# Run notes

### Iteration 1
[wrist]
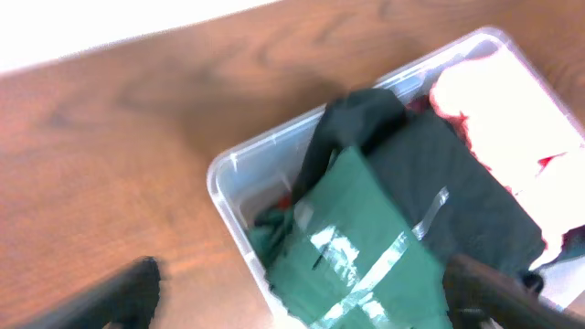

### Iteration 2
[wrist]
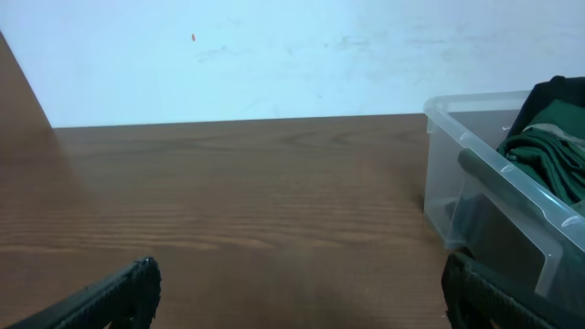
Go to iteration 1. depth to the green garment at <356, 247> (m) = 0.25
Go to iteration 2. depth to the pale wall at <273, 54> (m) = 0.56
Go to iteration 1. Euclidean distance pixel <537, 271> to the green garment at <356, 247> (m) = 0.22
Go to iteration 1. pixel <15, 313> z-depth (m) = 0.32
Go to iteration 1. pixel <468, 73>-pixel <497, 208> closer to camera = pixel <497, 208>
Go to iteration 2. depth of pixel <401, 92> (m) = 0.58
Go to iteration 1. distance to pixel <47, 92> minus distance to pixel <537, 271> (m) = 0.09
